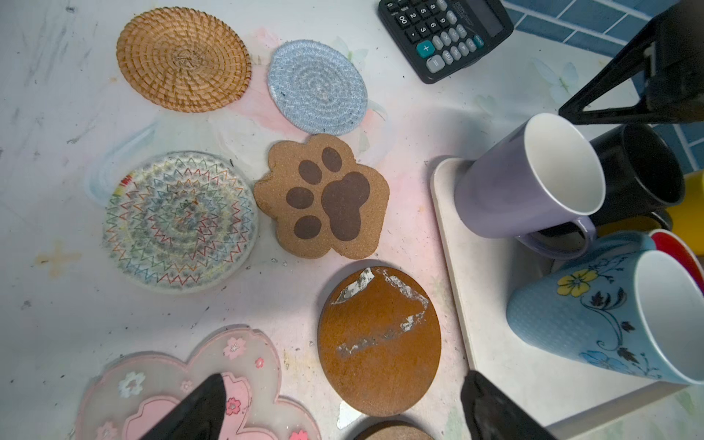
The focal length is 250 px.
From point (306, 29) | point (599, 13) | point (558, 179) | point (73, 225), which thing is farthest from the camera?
point (599, 13)

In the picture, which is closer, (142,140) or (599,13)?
(142,140)

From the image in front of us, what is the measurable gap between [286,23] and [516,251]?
1.143ft

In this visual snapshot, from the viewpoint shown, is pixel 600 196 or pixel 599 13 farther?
pixel 599 13

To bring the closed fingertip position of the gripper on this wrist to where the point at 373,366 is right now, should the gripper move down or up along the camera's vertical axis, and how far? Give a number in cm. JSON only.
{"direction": "down", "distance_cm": 4.5}

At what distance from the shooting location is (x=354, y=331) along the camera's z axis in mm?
200

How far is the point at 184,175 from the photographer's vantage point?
0.198 meters

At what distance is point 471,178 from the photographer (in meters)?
0.250

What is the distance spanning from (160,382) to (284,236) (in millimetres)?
123

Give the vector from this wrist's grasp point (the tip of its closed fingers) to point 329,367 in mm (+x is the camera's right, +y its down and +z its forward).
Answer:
(-10, 40, 94)

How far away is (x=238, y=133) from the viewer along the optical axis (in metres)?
0.223

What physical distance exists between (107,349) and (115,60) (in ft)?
0.704

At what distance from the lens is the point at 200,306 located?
0.183m

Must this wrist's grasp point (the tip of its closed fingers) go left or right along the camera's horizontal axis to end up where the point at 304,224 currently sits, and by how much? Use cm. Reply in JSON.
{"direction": "left", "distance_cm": 3.4}

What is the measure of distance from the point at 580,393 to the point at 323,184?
33.9cm

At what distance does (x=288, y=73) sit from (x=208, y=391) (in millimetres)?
263

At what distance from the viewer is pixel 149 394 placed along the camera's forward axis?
0.161 m

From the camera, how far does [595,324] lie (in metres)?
0.174

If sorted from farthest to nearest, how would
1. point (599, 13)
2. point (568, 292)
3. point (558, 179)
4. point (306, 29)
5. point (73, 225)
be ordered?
point (599, 13), point (306, 29), point (558, 179), point (568, 292), point (73, 225)

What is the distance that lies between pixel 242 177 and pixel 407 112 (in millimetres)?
200

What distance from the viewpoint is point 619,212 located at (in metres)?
0.229

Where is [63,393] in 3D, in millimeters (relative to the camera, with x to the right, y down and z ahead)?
(-171, 87, 150)

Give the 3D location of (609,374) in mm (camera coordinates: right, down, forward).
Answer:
(304, 143, 280)

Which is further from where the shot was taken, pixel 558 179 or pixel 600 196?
pixel 558 179

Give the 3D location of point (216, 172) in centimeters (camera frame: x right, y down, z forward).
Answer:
(-10.6, -5.1, 20.5)

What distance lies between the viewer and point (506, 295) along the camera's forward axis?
0.866ft

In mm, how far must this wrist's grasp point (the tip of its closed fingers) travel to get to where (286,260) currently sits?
129
